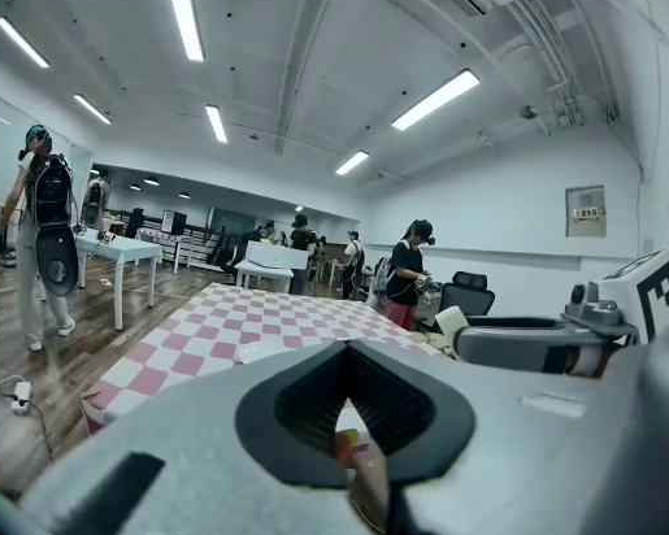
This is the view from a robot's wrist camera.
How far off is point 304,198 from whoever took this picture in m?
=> 4.84 meters
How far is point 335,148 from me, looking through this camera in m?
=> 3.81 meters
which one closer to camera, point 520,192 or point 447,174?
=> Point 520,192
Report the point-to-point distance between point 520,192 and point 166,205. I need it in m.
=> 7.92 meters
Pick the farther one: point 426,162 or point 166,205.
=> Point 166,205
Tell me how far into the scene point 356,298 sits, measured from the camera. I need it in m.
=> 4.47 meters
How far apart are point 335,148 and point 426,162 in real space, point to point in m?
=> 1.94 meters
